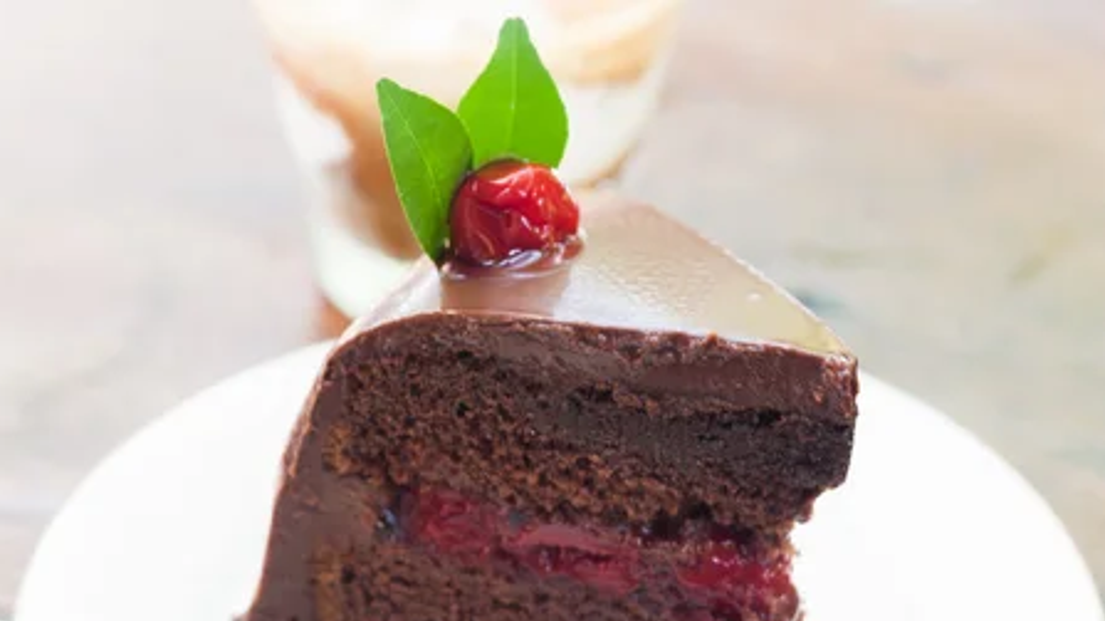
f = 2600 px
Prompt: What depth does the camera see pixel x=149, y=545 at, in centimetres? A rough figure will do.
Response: 44

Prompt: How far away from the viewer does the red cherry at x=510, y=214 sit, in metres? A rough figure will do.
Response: 0.41

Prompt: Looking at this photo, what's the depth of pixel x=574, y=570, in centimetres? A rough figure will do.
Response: 42

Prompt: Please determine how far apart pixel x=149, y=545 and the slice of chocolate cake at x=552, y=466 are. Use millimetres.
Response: 75

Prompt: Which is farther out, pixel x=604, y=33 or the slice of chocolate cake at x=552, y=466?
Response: pixel x=604, y=33

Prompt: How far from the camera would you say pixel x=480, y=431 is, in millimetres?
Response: 413

